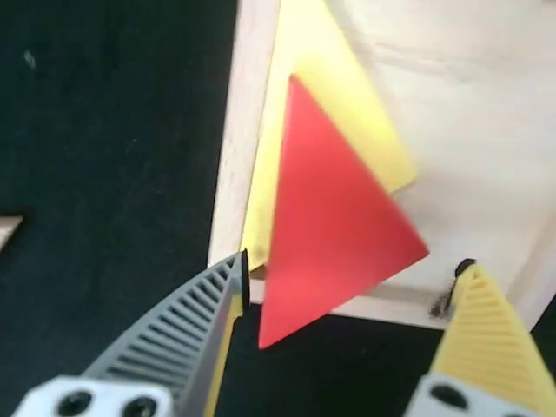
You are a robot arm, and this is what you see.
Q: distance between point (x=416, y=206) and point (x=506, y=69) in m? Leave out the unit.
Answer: 0.047
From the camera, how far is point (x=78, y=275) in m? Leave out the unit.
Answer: 0.148
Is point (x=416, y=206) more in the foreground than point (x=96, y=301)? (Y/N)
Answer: Y
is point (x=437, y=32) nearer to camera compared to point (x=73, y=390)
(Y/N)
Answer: N
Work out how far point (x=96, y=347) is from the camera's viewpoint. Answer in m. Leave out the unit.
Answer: 0.165
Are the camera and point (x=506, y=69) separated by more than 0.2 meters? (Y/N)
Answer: N
